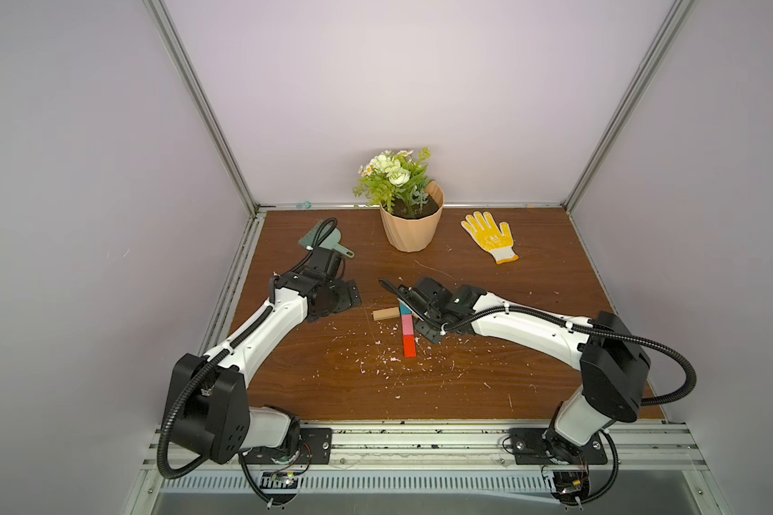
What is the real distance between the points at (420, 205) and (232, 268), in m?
0.67
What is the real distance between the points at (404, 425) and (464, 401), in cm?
15.6
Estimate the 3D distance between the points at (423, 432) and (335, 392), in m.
0.23
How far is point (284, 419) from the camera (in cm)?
63.7
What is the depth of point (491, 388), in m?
0.83
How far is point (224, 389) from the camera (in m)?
0.41
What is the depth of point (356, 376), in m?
0.86
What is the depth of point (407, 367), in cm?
86.1
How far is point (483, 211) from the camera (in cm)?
121.4
